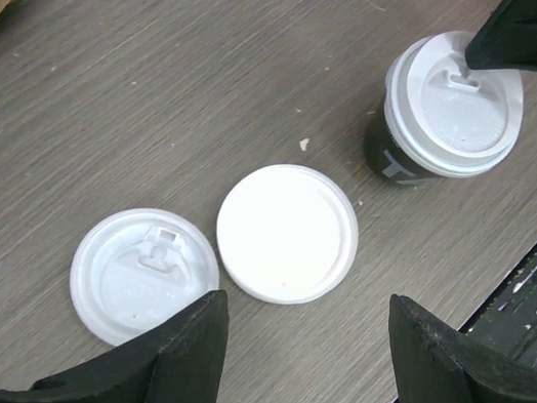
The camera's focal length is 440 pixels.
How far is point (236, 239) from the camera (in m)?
0.286
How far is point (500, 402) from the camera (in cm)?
6.1
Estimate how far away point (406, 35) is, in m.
0.378
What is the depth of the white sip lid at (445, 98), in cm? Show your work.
Real size: about 8.6 cm
Endpoints: (397, 60), (509, 150)
Size in pixels = sqrt((509 - 397)^2 + (150 - 60)^2) = 144 px
Distance from the camera = focal length * real size / size in pixels = 440 * 8.6 / 144 = 26.3 cm
